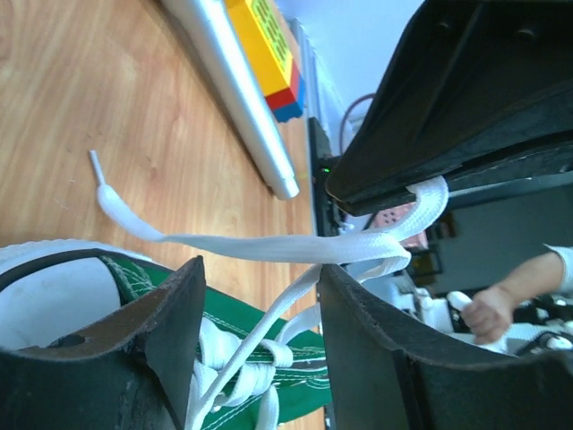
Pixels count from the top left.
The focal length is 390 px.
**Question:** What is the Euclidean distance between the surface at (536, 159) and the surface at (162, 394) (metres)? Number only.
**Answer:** 0.131

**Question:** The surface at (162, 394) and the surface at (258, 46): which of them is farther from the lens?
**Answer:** surface at (258, 46)

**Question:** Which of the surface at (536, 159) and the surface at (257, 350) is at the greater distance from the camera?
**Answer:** surface at (257, 350)

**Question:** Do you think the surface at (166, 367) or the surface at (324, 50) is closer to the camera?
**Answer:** surface at (166, 367)

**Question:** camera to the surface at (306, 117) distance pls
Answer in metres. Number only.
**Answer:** 0.579

